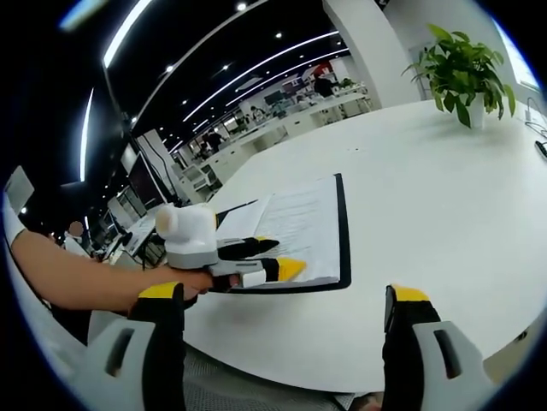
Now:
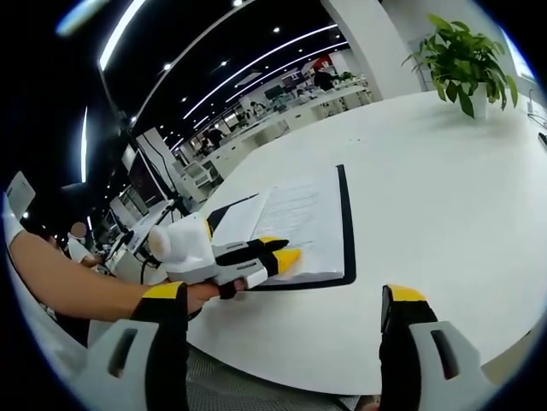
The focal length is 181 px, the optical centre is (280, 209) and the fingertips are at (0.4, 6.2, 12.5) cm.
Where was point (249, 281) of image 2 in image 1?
[245, 279]
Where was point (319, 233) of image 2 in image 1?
[317, 239]
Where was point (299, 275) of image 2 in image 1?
[296, 279]
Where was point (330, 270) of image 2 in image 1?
[326, 274]
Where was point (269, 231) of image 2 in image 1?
[268, 236]
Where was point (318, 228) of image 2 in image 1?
[316, 234]
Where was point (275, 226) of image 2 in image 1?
[274, 231]
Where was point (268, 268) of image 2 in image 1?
[268, 271]
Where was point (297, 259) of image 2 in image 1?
[295, 264]
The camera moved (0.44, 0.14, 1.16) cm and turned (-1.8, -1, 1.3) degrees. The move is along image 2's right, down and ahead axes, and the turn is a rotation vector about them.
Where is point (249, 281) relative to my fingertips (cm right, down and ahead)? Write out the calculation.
Match in image 1: (245, 279)
Lens distortion: small
With the camera's turn undone = (245, 279) rotated by (1.8, 1, -1.3) degrees = (250, 273)
Disparity in y = 273 - 281 = -8 px, too small to triangulate
Depth ≈ 20.3 cm
Right of the camera ≈ -3.7 cm
Down from the camera ≈ 8.7 cm
From the fingertips = (right, down, depth) - fingertips = (-3.7, 8.7, 20.3) - (0.4, 6.2, 12.5) = (-4.1, 2.5, 7.8) cm
Is that point where the fingertips would close? no
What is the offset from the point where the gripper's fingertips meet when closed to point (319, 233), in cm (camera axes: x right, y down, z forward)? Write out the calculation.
Match in image 1: (317, 239)
Lens distortion: small
With the camera's turn undone = (317, 239) rotated by (1.8, 1, -1.3) degrees = (321, 232)
Disparity in x = 321 - 319 = 2 px, too small to triangulate
Depth ≈ 27.8 cm
Right of the camera ≈ 6.1 cm
Down from the camera ≈ 3.8 cm
From the fingertips = (right, down, depth) - fingertips = (6.1, 3.8, 27.8) - (0.4, 6.2, 12.5) = (5.7, -2.4, 15.3) cm
Is that point where the fingertips would close? no
